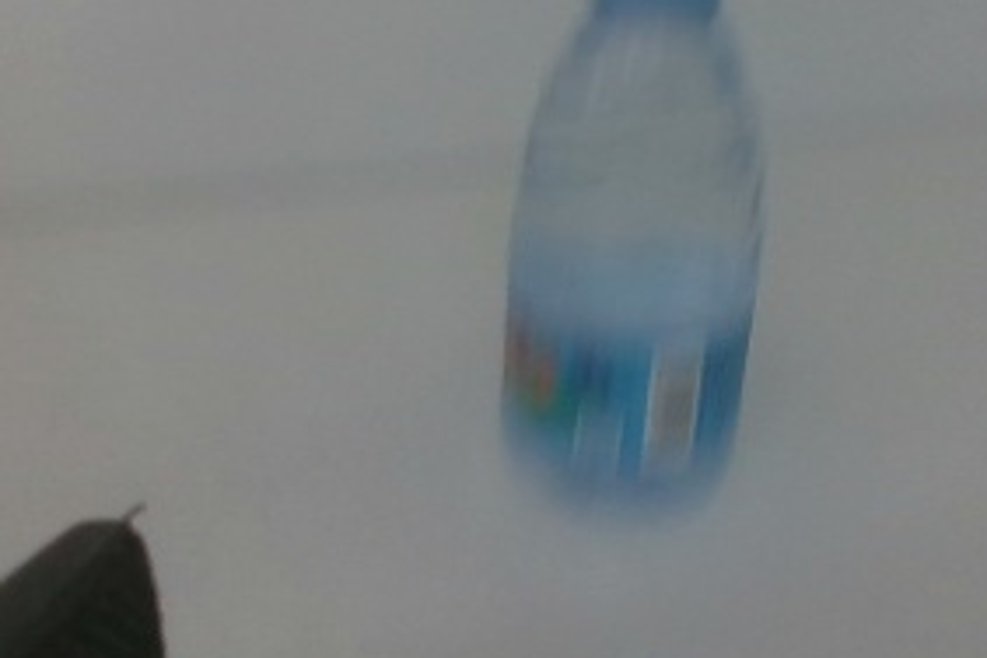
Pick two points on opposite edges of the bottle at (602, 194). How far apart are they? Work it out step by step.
Physical size ≈ 5.8 cm
Edge pixels: (519, 187), (756, 209)
Size in the image = √((756 − 519)² + (209 − 187)²) = 238 px
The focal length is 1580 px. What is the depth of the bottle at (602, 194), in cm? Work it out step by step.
Distance = focal length × physical size / size in the image = 1580 × 5.8 / 238 = 38.5 cm
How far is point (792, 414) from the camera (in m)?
0.483
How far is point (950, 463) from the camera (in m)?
0.462
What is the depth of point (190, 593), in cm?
39.9
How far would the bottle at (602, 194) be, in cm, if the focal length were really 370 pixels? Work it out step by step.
Distance = focal length × physical size / size in the image = 370 × 5.8 / 238 = 9.0 cm
